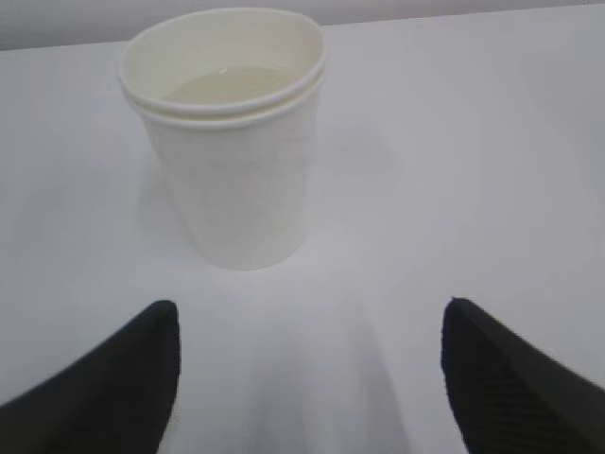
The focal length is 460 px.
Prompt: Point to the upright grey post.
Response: No upright grey post in this image

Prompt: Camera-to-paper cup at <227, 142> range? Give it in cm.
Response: 14.2 cm

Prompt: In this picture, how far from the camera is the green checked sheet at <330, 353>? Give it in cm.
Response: Not in this picture

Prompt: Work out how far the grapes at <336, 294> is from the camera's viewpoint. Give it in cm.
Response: No grapes visible

